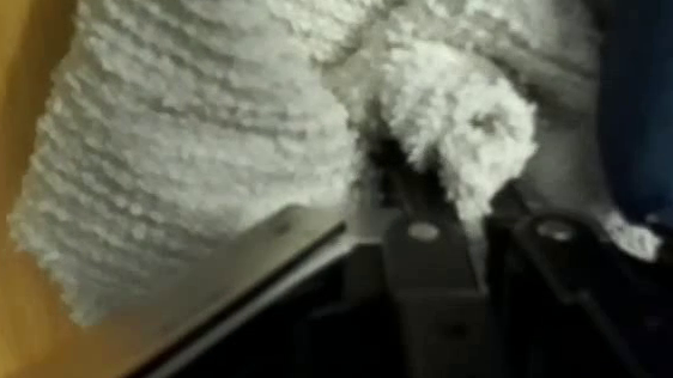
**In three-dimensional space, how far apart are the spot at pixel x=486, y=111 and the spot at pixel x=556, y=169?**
1.7 centimeters.

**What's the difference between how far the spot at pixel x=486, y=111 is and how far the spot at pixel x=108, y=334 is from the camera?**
4.1 centimeters.

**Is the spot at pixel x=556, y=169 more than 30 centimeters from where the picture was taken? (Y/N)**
N.

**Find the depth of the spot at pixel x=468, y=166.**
14.1 centimeters.

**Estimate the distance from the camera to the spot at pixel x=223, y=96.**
14.7 centimeters.

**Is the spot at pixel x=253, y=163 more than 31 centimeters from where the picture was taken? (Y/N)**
N.

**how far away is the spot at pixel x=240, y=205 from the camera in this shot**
15.3 centimeters.

